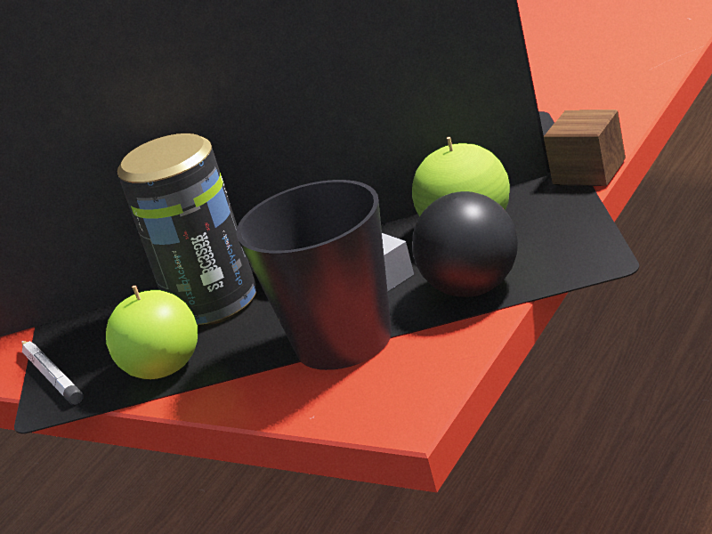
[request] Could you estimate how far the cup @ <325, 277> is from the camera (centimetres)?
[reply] approx. 84.6 cm
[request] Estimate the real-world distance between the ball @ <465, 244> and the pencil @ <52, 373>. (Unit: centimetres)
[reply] approx. 29.6 cm
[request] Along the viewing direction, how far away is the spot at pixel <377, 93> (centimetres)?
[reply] approx. 100.3 cm
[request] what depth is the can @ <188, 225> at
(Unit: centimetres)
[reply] approx. 93.9 cm
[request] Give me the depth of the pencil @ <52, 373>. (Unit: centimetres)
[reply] approx. 95.4 cm
